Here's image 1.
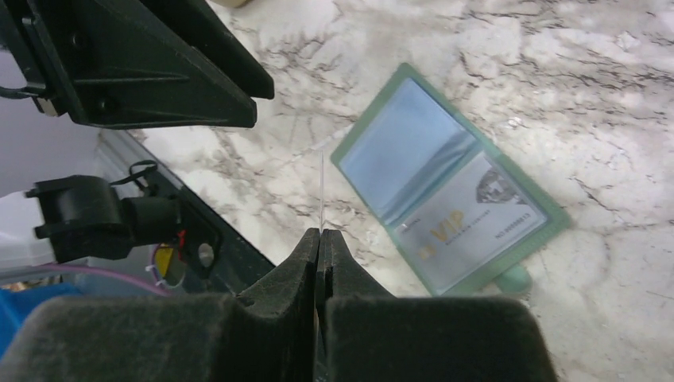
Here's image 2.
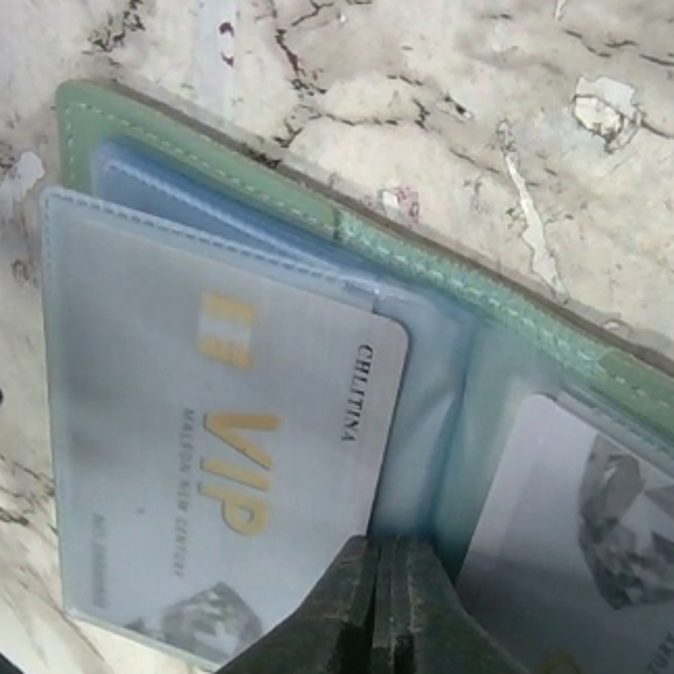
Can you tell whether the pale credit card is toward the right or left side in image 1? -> Right.
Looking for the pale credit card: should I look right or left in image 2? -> Left.
